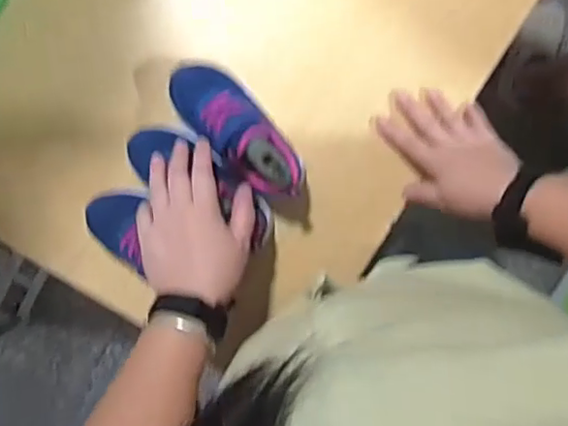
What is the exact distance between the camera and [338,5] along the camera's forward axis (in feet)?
2.144

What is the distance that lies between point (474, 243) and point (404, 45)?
23.0 centimetres

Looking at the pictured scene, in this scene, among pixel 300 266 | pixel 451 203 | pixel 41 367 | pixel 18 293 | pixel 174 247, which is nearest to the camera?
pixel 174 247

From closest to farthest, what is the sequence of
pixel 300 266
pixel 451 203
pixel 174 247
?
pixel 174 247 → pixel 451 203 → pixel 300 266

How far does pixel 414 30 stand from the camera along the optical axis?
0.668 m

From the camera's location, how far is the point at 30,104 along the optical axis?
24.85 inches

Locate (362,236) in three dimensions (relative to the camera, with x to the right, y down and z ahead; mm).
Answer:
(85, 26, 658)

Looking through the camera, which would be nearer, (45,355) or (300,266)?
(300,266)

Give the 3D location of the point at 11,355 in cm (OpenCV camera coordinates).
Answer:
(-64.6, 33.9, 143.0)

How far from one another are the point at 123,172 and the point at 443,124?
35.2 cm

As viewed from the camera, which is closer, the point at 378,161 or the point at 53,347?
the point at 378,161

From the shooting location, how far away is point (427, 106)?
0.661m

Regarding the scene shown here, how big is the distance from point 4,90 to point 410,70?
1.414 ft

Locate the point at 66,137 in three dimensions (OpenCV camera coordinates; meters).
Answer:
(-0.233, -0.081, 0.648)

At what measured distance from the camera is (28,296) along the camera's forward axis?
4.257ft

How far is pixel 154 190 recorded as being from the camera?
572 mm

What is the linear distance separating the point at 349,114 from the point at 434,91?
96 millimetres

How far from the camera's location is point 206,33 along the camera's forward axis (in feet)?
2.123

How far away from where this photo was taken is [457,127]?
0.644 metres

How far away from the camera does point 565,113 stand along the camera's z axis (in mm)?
1258

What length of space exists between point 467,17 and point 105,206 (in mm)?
443

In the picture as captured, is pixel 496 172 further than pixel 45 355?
No

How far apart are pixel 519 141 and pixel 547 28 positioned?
29.5 cm
